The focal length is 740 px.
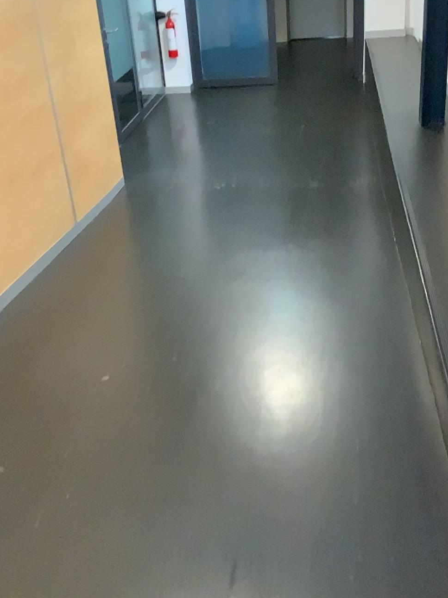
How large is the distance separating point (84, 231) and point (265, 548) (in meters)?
3.13

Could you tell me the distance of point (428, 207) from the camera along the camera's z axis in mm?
3706

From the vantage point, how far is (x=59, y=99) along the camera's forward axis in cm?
447

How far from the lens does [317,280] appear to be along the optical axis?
377 cm

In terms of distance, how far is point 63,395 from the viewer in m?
2.93

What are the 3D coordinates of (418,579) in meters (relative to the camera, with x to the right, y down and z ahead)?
(0.50, 0.73, 1.92)

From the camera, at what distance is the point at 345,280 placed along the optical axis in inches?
147

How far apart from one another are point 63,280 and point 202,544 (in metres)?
2.28

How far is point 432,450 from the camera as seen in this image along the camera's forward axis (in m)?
2.40

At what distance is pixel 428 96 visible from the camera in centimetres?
475

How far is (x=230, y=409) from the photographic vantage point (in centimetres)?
274

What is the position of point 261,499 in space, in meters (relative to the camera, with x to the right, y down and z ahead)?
(0.12, 0.61, 2.25)

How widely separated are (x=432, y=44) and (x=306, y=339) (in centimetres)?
246

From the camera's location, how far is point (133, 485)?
2369 millimetres

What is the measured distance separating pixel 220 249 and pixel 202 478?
2.13m

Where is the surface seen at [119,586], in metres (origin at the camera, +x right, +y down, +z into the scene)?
(-0.27, 0.76, 1.97)
